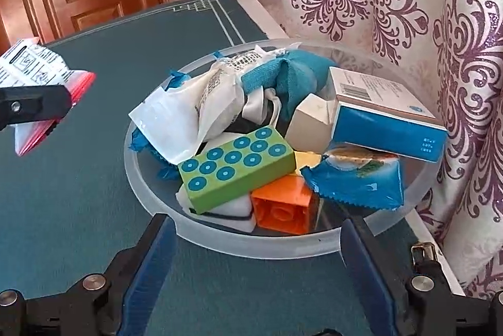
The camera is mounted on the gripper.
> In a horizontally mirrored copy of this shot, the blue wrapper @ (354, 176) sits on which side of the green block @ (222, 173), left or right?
left
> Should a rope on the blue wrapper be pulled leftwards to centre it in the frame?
yes
